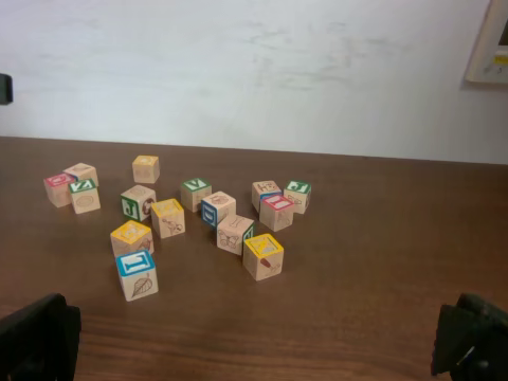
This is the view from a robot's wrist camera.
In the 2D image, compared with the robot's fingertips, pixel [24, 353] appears lower.
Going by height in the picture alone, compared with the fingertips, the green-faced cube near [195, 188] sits higher.
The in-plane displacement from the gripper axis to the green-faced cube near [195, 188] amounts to 5.9 cm to the left and 10.8 cm down.
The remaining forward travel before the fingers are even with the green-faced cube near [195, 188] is 32.2 cm.
